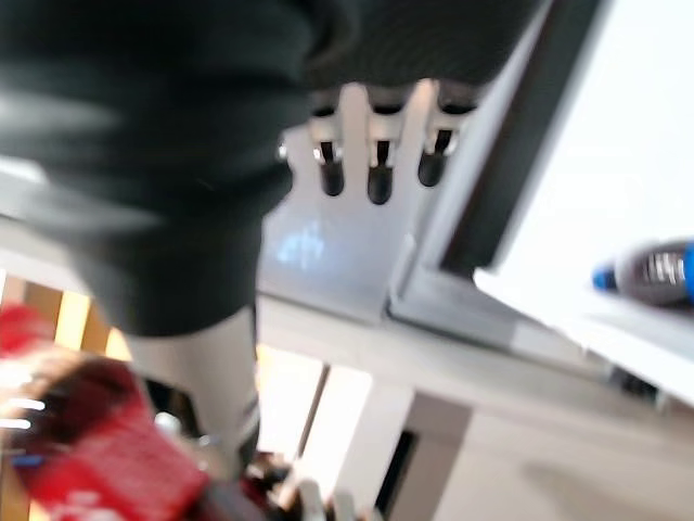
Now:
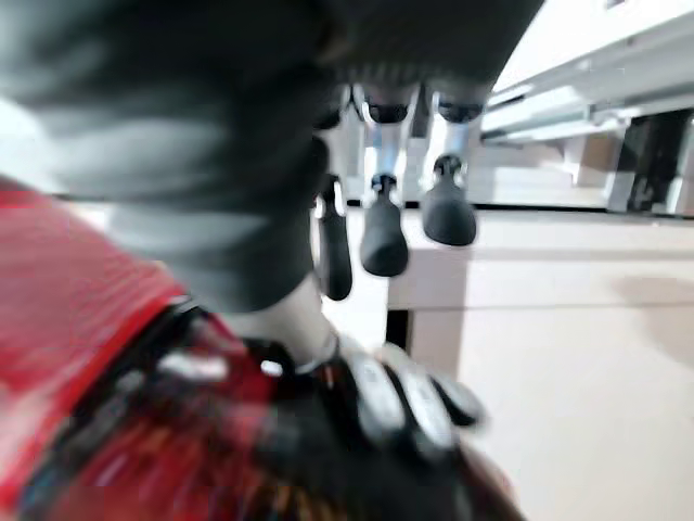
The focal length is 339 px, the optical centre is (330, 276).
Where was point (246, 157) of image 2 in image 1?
on the gripper
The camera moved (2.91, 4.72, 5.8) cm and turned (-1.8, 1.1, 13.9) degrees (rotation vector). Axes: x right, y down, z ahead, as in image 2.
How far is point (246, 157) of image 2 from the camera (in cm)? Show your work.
In image 1: it moves with the camera, so can't triangulate
Depth ≈ 6.6 cm
